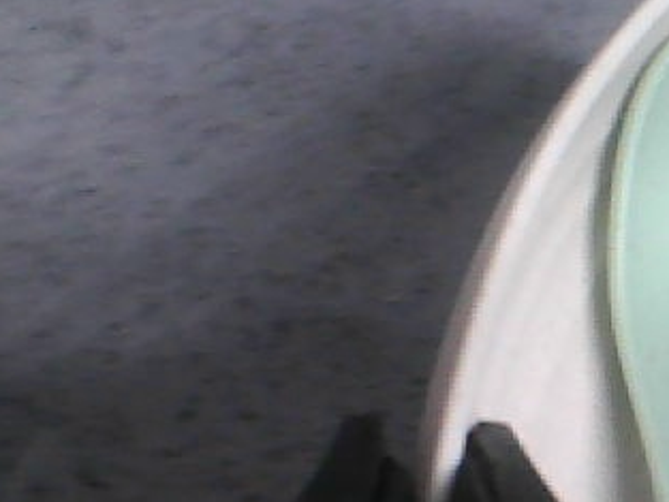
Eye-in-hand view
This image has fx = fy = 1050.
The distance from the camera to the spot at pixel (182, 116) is 244 millimetres.
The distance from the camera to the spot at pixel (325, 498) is 100 millimetres.
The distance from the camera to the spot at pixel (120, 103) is 238 millimetres.
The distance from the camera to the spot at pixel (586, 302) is 170 millimetres.
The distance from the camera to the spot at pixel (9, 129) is 225 millimetres.
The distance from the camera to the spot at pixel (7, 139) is 225 millimetres.
